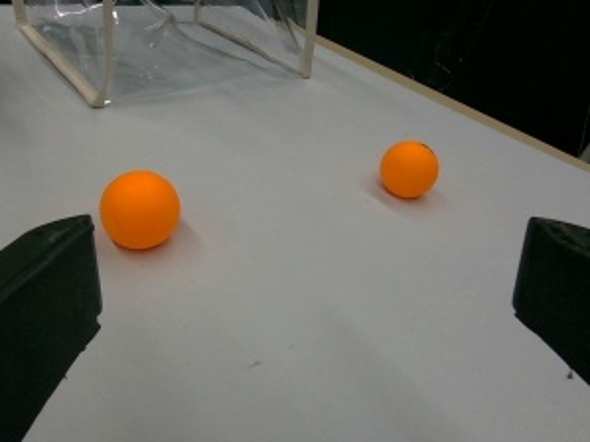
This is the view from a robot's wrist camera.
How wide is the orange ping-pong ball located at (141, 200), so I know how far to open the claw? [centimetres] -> Side to side, the width of the orange ping-pong ball located at (141, 200) is about 3.7 centimeters.
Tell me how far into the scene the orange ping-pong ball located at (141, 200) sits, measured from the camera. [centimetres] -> Looking through the camera, the orange ping-pong ball located at (141, 200) is about 20.6 centimeters away.
